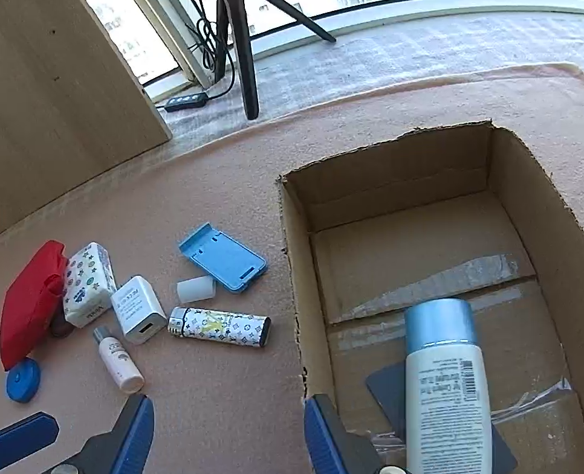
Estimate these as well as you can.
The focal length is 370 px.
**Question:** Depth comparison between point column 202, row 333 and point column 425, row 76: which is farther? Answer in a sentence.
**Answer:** Between point column 202, row 333 and point column 425, row 76, the one lying at greater depth is point column 425, row 76.

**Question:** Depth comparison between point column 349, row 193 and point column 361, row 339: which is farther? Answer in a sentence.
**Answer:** Between point column 349, row 193 and point column 361, row 339, the one lying at greater depth is point column 349, row 193.

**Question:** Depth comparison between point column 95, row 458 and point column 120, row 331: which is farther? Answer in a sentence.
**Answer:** Between point column 95, row 458 and point column 120, row 331, the one lying at greater depth is point column 120, row 331.

